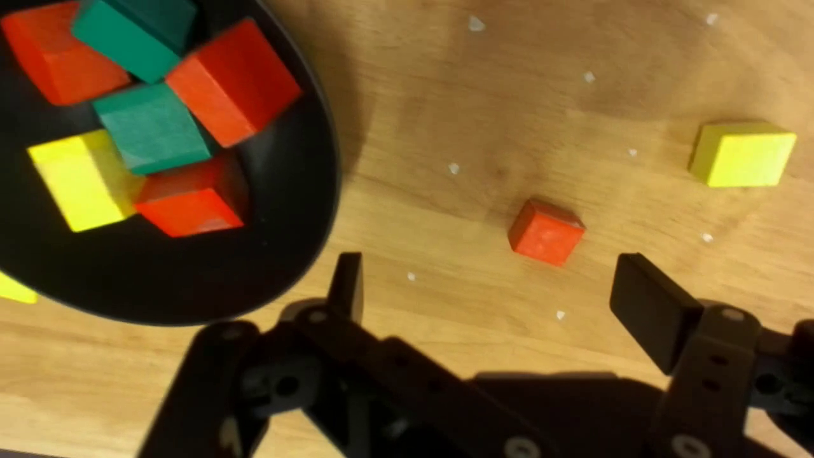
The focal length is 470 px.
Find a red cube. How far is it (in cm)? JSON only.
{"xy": [547, 233], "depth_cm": 25.8}
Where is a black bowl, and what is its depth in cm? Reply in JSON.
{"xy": [292, 190], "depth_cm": 23.6}
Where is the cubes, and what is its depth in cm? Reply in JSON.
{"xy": [156, 131], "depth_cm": 20.8}
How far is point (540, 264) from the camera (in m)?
0.290
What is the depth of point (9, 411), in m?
0.350
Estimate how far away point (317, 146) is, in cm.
20.6
